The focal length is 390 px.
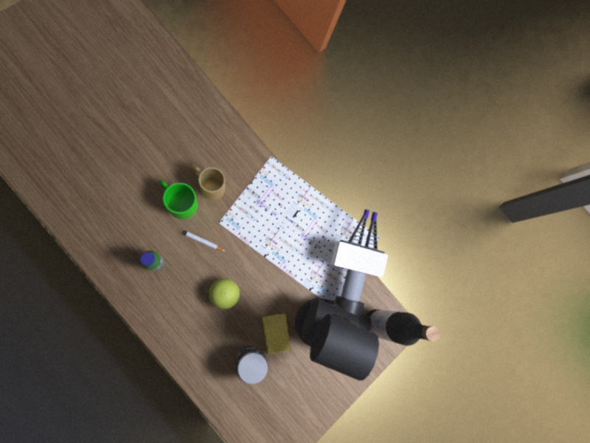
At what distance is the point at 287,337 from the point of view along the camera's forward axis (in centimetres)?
101.1

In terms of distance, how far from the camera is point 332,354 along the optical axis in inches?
29.49

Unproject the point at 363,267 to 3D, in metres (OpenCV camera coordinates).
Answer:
(0.178, 0.120, 1.015)

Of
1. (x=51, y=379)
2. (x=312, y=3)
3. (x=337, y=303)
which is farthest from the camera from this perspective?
(x=312, y=3)

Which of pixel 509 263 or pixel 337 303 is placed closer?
pixel 337 303

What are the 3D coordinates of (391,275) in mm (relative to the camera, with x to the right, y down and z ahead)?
(446, 246, 1792)

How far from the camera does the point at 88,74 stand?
1068 mm

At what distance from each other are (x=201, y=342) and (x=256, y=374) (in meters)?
0.185

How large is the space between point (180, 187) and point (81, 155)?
0.279 metres

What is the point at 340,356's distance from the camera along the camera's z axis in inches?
29.53

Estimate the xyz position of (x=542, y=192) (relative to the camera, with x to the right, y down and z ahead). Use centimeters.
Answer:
(108.1, -12.7, 170.4)

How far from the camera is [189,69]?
3.688 ft

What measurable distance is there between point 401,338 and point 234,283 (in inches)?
16.74

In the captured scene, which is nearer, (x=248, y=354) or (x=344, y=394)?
(x=248, y=354)

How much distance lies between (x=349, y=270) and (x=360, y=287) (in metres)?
0.050

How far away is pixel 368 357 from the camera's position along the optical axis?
0.756 metres

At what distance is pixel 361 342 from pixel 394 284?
42.24 inches

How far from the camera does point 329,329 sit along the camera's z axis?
2.481 ft

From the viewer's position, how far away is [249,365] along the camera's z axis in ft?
2.965

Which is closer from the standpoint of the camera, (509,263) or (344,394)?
(344,394)

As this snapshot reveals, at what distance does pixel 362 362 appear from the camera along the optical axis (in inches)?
29.65

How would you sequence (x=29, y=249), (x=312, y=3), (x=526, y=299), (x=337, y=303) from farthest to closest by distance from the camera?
(x=526, y=299) > (x=312, y=3) > (x=29, y=249) > (x=337, y=303)

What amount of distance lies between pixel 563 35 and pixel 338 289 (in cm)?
221.7
